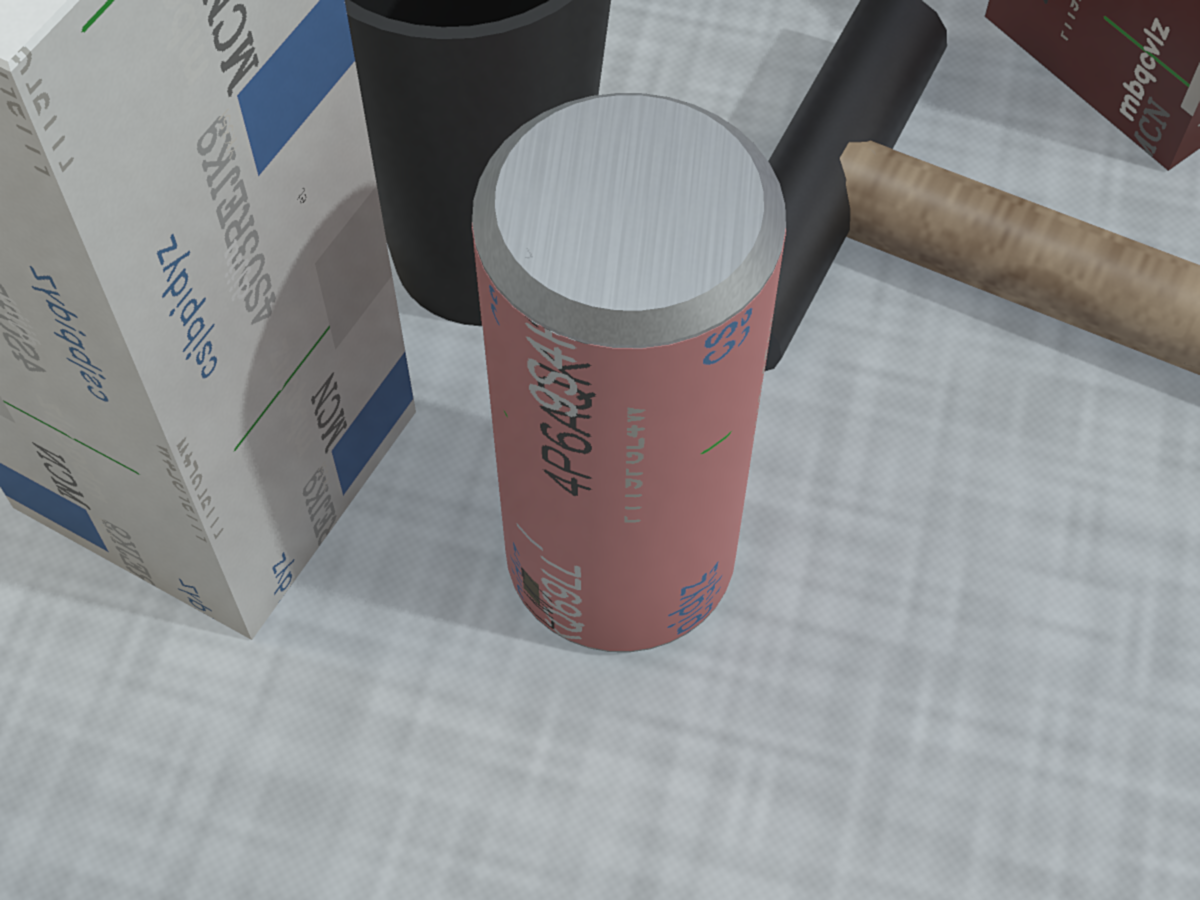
Of the two, the can at (625, 358) and pixel (395, 6), the farther is pixel (395, 6).
The estimated distance from pixel (836, 370) to the can at (625, 358) is 15.7 cm.
The extra depth of pixel (836, 370) over pixel (496, 181) is 13.9 cm.
